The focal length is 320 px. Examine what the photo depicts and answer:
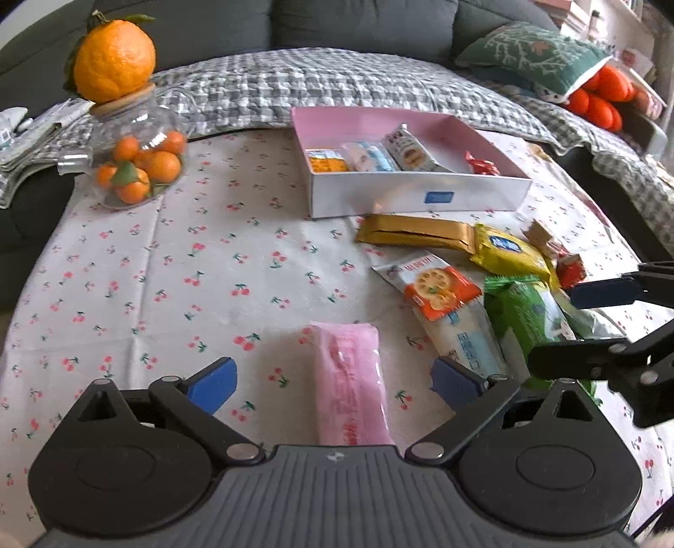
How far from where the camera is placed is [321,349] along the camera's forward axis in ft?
0.556

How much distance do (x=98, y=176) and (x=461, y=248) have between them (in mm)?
371

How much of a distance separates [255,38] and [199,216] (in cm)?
71.4

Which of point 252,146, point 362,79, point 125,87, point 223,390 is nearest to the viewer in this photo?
point 223,390

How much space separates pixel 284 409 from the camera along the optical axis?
0.555 ft

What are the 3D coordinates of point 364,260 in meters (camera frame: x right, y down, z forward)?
(0.024, -0.020, 0.249)

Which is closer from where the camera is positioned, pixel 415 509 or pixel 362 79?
pixel 415 509

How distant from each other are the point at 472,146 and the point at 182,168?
381 mm

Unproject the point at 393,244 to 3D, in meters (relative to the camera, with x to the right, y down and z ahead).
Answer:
(0.050, -0.035, 0.259)

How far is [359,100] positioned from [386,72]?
0.432 ft

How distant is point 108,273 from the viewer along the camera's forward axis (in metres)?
0.229

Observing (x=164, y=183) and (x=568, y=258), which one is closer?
(x=568, y=258)

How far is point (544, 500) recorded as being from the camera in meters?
0.038

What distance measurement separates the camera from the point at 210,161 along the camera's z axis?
348 millimetres

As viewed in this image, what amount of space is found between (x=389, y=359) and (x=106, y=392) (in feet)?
0.522

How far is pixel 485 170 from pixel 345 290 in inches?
8.40

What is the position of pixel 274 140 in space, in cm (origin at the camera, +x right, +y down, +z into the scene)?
(-8.0, -19.6, 38.5)

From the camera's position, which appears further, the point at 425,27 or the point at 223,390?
the point at 425,27

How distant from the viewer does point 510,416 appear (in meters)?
0.079

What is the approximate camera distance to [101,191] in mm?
270

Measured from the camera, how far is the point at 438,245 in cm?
23.9

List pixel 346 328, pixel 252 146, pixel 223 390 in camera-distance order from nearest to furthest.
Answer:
pixel 223 390 → pixel 346 328 → pixel 252 146

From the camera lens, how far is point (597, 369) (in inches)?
3.69
